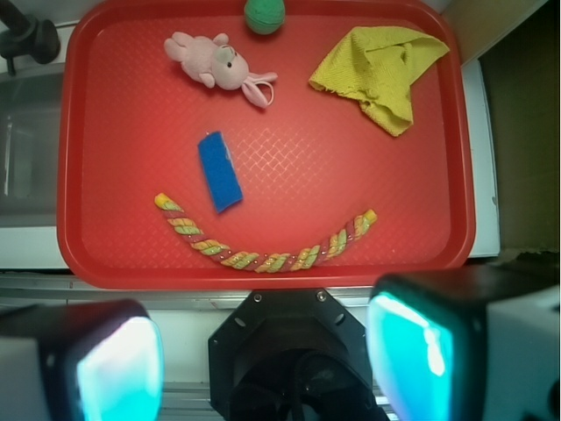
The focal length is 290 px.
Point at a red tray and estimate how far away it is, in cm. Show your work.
Location: (351, 174)
Endpoints: (60, 145), (468, 145)
Span in the image = 468 - 60 = 408 px
Physical span ≈ 40.9 cm
Depth = focal length · physical span / span in the image = 290 · 40.9 / 408 = 29.1 cm
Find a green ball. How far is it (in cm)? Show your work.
Location: (264, 16)
Endpoints: (244, 17), (284, 17)
Span in the image = 284 - 244 = 40 px
Physical span ≈ 3.9 cm
Depth = focal length · physical span / span in the image = 290 · 3.9 / 40 = 28.3 cm
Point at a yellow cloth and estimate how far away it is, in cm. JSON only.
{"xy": [376, 66], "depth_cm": 28.5}
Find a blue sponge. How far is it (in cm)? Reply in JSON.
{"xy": [219, 171], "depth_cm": 28.0}
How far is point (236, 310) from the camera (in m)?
0.263
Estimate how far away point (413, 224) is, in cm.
29.2
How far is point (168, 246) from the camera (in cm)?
28.5
